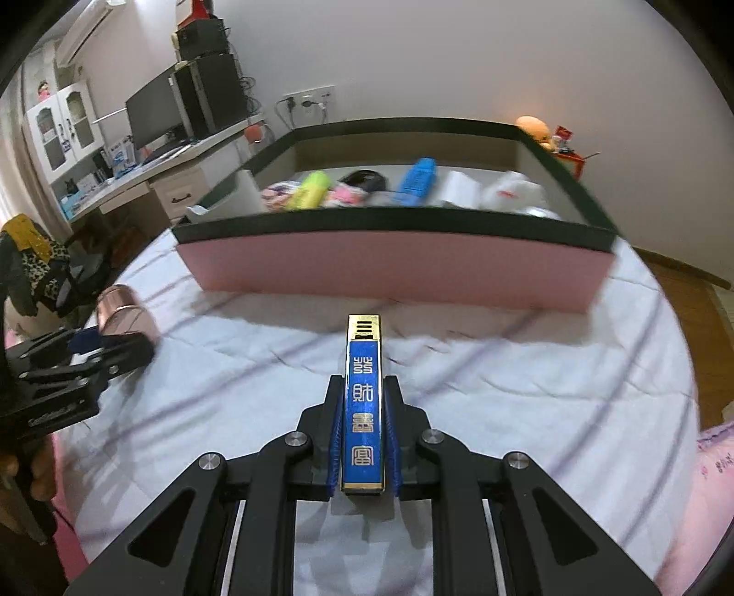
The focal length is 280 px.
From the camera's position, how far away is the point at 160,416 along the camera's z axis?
125 mm

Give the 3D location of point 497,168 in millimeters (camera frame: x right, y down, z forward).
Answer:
(155, -167, 266)

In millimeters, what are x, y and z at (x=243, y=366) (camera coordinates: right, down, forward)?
(-65, 28, 144)

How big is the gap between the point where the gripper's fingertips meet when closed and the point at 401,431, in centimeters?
5.0

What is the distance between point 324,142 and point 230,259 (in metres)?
0.223

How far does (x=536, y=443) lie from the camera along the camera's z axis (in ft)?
0.307

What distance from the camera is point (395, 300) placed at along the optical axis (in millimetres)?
161

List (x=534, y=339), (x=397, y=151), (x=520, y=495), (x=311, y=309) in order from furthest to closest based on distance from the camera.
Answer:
(x=397, y=151)
(x=311, y=309)
(x=534, y=339)
(x=520, y=495)

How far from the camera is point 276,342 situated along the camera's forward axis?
153 mm

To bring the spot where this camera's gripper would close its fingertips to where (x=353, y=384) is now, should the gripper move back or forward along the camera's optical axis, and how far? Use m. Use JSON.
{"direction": "back", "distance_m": 0.023}

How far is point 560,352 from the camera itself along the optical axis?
11.9 cm

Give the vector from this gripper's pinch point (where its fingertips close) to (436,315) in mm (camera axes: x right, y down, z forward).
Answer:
(39, -36, 20)

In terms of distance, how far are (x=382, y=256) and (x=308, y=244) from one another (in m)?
0.040

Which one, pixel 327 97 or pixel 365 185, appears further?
pixel 327 97

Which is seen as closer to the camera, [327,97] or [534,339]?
[534,339]

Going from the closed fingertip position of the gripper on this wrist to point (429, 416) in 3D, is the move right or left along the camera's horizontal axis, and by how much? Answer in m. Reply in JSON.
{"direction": "right", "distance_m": 0.028}

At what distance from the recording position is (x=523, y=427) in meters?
0.100

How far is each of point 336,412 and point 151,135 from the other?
1747 mm

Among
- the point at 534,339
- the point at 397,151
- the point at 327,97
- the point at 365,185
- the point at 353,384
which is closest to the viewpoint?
the point at 353,384

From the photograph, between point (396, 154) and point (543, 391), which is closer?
point (543, 391)

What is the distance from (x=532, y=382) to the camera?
0.369 feet

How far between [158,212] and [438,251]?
2.296m

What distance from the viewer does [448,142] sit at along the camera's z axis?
0.878 ft

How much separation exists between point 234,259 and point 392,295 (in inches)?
3.99

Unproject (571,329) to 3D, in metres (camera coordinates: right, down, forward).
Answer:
(0.118, 0.008, 0.126)

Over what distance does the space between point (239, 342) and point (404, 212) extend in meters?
0.116

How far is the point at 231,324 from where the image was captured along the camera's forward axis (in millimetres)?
166
